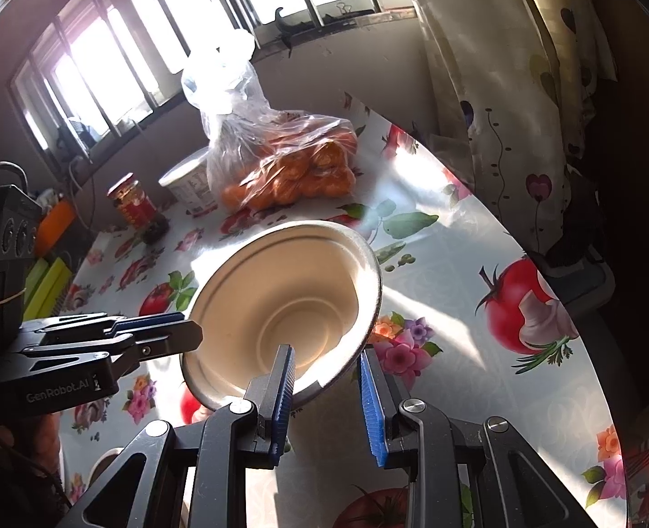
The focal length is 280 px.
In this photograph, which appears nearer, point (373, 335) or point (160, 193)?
point (373, 335)

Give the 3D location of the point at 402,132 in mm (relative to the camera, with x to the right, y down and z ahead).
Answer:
(97, -164, 311)

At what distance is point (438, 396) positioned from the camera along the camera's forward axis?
141 millimetres

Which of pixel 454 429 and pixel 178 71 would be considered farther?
pixel 178 71

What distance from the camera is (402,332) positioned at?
0.588 ft

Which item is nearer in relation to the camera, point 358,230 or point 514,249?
point 514,249

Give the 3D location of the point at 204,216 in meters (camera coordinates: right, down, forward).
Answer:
(-0.206, -0.084, 0.446)

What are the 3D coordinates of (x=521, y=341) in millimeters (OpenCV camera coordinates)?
(124, 46, 138)

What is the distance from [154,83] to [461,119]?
737 mm

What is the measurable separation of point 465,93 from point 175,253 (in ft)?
1.617

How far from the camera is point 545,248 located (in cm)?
33.8

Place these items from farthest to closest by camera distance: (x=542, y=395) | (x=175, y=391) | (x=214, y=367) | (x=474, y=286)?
1. (x=175, y=391)
2. (x=474, y=286)
3. (x=214, y=367)
4. (x=542, y=395)

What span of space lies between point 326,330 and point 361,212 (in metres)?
0.151

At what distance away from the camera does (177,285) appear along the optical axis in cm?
32.3

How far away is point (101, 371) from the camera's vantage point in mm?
84

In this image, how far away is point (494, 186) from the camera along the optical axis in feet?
1.156

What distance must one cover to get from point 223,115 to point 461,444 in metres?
0.389

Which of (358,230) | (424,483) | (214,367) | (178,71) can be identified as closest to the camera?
(424,483)

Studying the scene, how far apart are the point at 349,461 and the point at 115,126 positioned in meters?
0.835

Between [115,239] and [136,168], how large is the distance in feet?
0.639

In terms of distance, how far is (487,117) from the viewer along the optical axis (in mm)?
308

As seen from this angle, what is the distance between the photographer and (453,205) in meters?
0.229

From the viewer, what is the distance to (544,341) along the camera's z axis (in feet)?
0.420
